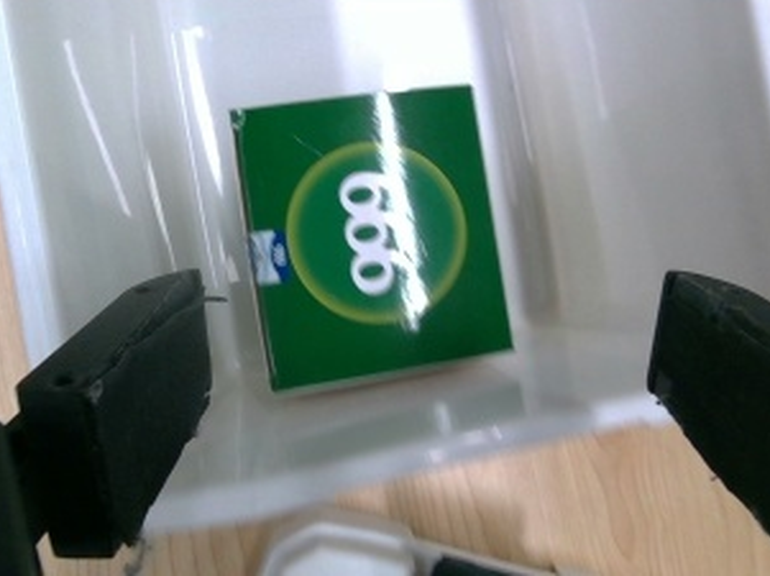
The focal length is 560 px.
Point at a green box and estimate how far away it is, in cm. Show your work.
Location: (361, 165)
Endpoints: (350, 98), (392, 369)
Apparent size = sqrt((392 - 350)**2 + (369 - 98)**2) = 274 px
Physical size ~ 8.4 cm
Distance = focal length * physical size / apparent size = 560 * 8.4 / 274 = 17.2 cm
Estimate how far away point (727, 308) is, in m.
0.078
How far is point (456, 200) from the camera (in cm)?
17.5
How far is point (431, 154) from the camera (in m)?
0.174
